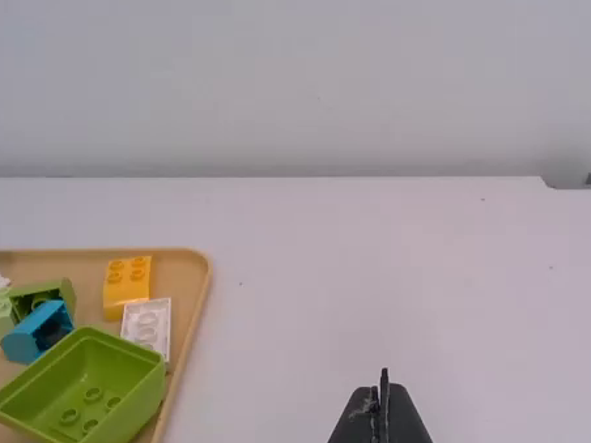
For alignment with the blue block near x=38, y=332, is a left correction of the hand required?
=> yes
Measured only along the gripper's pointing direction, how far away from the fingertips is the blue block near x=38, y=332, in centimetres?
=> about 19.6 centimetres
